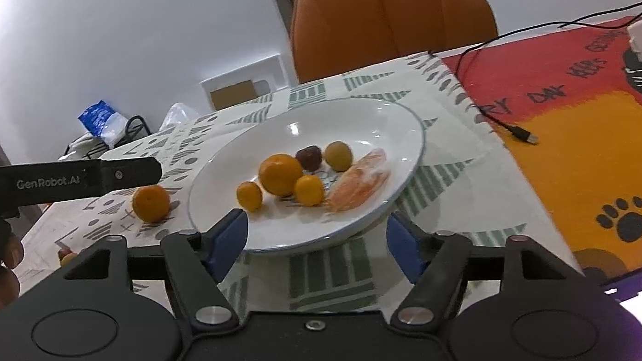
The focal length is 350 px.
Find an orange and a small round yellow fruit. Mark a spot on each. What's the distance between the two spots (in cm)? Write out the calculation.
Orange: at (281, 171), depth ≈ 28.3 cm
Small round yellow fruit: at (248, 192), depth ≈ 28.7 cm
Offset in the image plane ≈ 3.4 cm
Depth offset = 28.7 - 28.3 = 0.4 cm
Distance = √(offset in the image plane² + depth offset²) = √(3.4² + 0.4²) = 3.4 cm
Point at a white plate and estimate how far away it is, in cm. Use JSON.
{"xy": [368, 124], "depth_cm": 31.9}
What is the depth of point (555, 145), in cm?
24.5
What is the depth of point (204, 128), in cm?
53.0
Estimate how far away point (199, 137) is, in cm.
49.4
